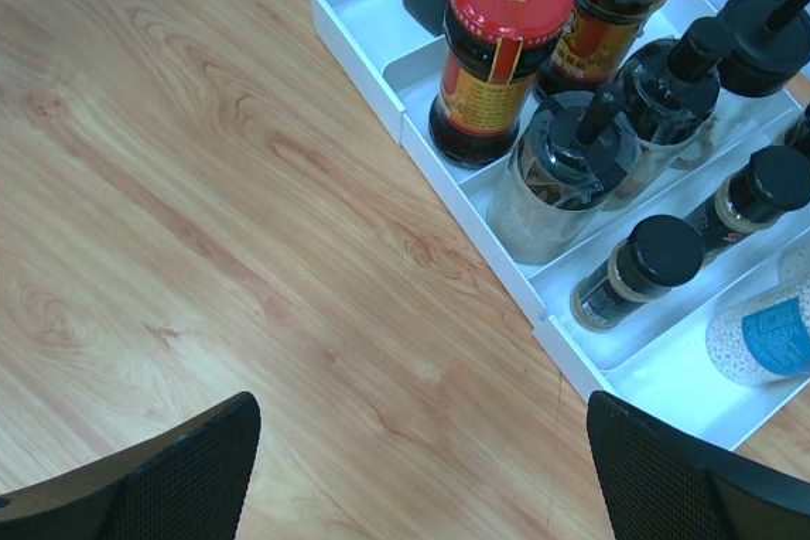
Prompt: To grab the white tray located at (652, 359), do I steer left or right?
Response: Right

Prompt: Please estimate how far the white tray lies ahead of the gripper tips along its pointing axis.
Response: Roughly 15.7 centimeters

